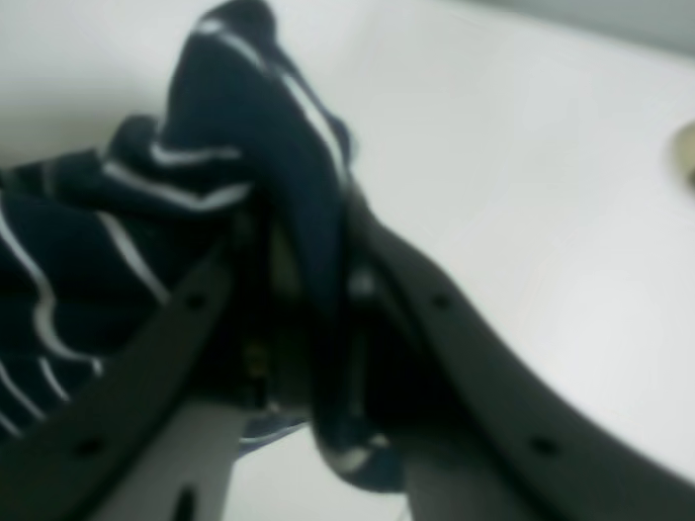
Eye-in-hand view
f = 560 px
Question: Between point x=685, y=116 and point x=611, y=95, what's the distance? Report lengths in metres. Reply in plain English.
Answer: It comes to 0.052 m.

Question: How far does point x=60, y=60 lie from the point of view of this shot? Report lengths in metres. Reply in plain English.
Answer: Close to 0.372 m.

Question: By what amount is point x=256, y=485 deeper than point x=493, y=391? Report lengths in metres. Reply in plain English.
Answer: Estimated 0.231 m.

